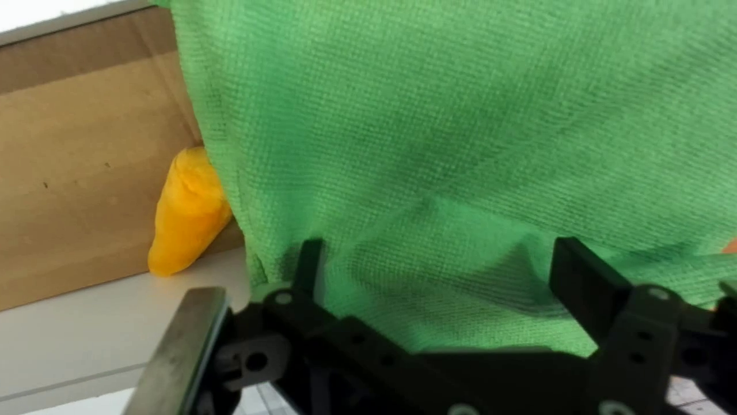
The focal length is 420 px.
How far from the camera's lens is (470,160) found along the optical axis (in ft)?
0.499

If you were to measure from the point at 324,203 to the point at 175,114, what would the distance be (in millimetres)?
139

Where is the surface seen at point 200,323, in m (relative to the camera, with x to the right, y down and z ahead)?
(-0.040, 0.027, 0.101)

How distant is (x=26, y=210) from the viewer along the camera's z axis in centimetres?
26.3

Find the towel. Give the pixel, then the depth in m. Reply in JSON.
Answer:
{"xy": [437, 104], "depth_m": 0.144}

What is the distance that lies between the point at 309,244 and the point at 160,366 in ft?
0.222

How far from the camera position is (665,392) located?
7.4 centimetres

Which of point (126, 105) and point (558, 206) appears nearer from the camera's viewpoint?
point (558, 206)

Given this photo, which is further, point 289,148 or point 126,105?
point 126,105

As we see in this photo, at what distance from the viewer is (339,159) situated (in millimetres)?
149

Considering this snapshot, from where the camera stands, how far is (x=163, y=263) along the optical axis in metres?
0.266

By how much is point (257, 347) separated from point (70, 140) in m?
0.209

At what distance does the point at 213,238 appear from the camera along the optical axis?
26.9 cm

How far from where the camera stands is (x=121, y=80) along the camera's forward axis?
9.00 inches

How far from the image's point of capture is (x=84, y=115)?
23.7cm

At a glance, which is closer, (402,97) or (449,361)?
(449,361)

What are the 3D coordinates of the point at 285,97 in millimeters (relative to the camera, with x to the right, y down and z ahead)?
(-27, -36, 137)

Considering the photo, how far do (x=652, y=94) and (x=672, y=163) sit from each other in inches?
1.11
